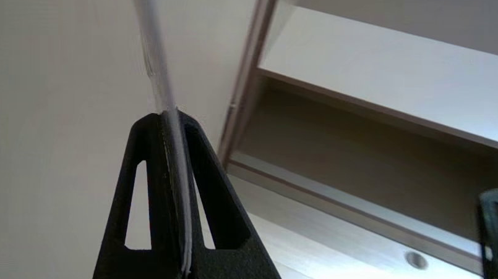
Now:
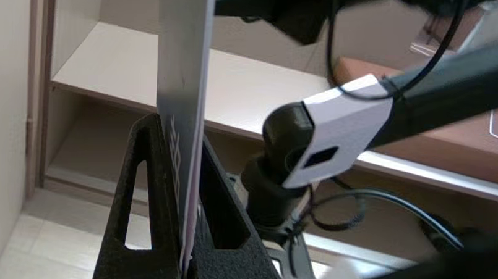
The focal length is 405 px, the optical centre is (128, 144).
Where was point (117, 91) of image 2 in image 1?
[324, 82]
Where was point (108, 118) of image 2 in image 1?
[291, 107]
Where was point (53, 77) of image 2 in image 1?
[260, 64]
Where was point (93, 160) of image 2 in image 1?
[277, 150]
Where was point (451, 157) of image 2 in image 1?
out of view
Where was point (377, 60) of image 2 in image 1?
out of view
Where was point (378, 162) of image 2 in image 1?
out of view
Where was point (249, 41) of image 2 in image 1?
[485, 31]
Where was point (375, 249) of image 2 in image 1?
out of view
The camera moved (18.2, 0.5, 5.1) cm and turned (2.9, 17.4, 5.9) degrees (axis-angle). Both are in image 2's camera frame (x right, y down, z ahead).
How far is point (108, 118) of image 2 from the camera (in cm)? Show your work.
Match in image 1: (291, 107)
Lens distortion: small
Corrected for the turn = (291, 107) rotated by (-2.9, -17.4, -5.9) degrees = (157, 120)
Disparity in x = 157 − 108 = 49 px
Pixels from centre = 157 − 128 = 29 px
Depth = (focal length × move right − pixels from centre × move ahead) / disparity = (405 × 18.2 − 29 × 5.1) / 49 = (7371 − 147.9) / 49 = 7223.1 / 49 = 147.4 cm
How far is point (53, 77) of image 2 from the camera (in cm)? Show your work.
Match in image 1: (260, 64)
Lens distortion: small
Corrected for the turn = (260, 64) rotated by (-2.9, -17.4, -5.9) degrees = (125, 82)
Disparity in x = 125 − 53 = 72 px
Pixels from centre = 125 − 128 = -3 px
Depth = (focal length × move right − pixels from centre × move ahead) / disparity = (405 × 18.2 − (-3) × 5.1) / 72 = (7371 − (-15.3)) / 72 = 7386.3 / 72 = 102.6 cm
